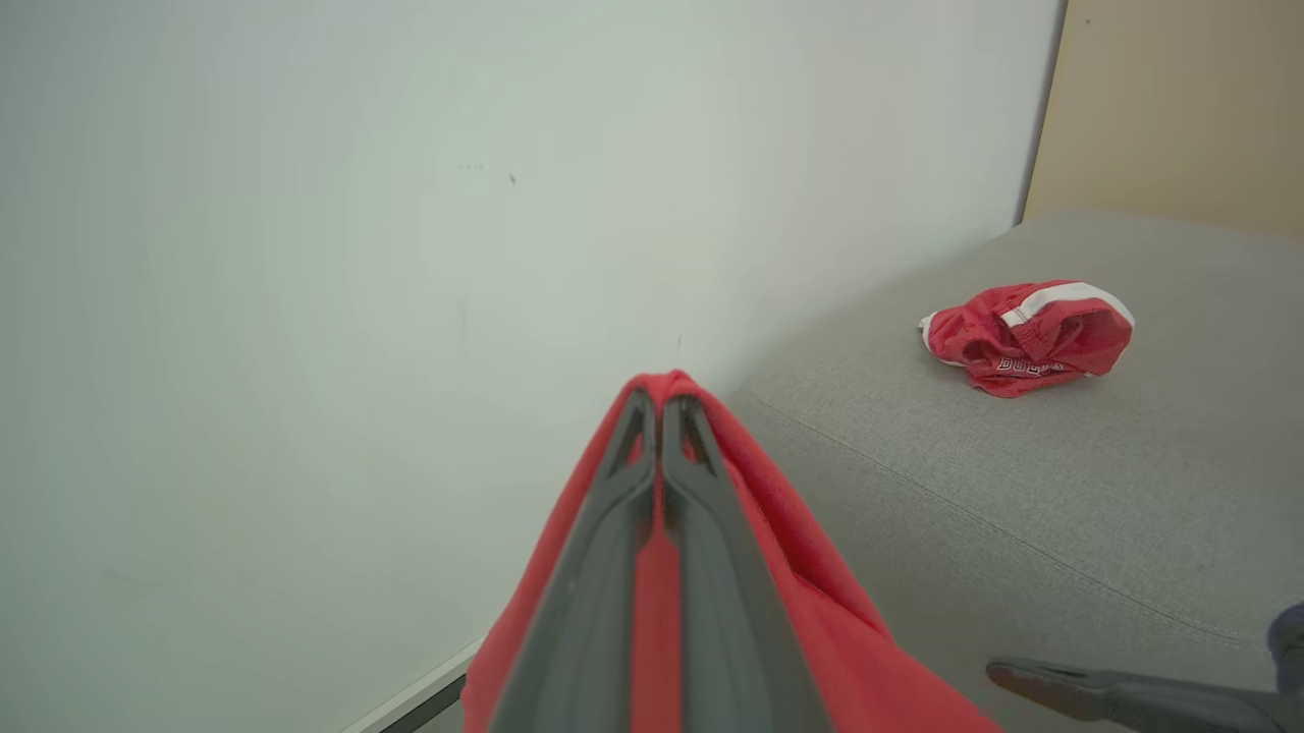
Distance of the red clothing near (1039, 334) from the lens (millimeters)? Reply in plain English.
In this image, the depth of the red clothing near (1039, 334) is roughly 472 millimeters.

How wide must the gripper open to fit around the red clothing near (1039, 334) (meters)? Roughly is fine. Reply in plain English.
The width across the red clothing near (1039, 334) works out to 0.11 meters.

